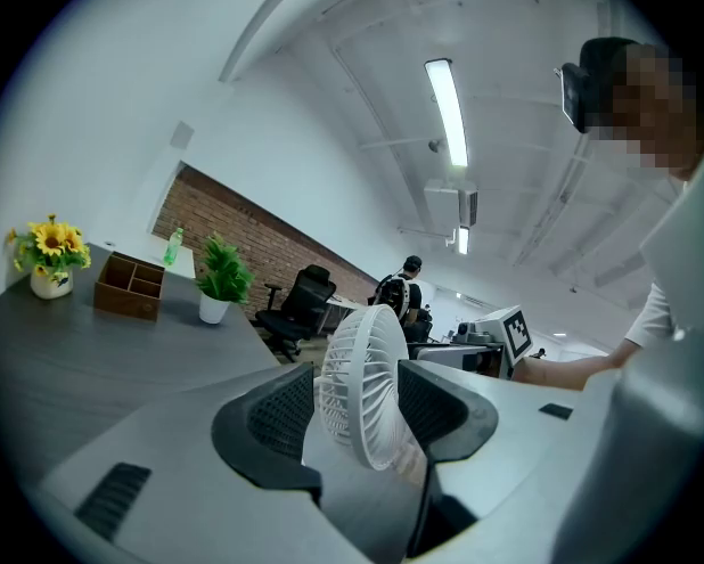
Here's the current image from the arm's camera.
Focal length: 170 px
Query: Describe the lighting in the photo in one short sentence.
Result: The room is lit by bright white ceiling lights.
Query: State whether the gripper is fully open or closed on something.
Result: Closed on a white fan
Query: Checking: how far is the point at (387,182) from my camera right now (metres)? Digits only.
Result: 3.14
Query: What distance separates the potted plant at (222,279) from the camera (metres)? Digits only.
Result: 0.48
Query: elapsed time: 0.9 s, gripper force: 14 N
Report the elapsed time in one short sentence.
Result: The elapsed time is 0.9 s.
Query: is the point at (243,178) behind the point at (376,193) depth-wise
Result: No.
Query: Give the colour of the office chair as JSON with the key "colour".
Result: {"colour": "black"}
